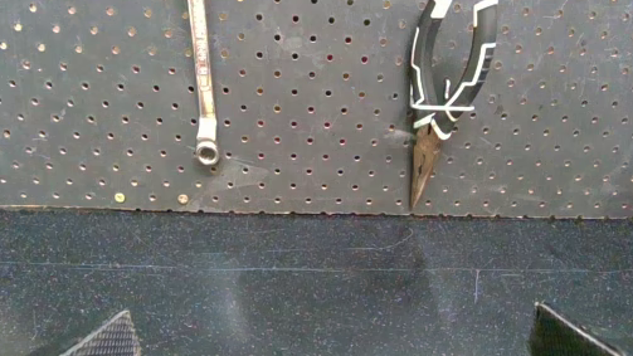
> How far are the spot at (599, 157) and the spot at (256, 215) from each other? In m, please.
0.298 meters
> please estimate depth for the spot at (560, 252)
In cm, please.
33.0 centimeters
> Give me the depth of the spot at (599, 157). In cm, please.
34.2 centimeters
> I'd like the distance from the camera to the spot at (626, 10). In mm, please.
296 millimeters
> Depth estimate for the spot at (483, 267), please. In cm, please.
31.1 centimeters
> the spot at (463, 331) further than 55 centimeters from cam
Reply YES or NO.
NO
